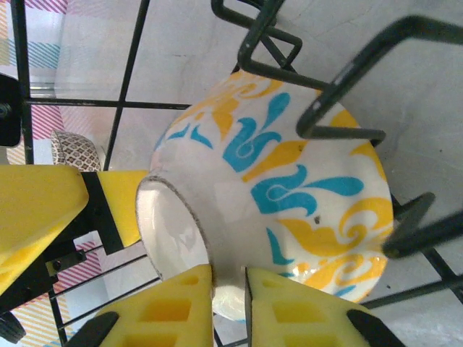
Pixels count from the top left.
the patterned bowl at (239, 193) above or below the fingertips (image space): above
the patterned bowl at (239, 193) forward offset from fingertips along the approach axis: 1 cm
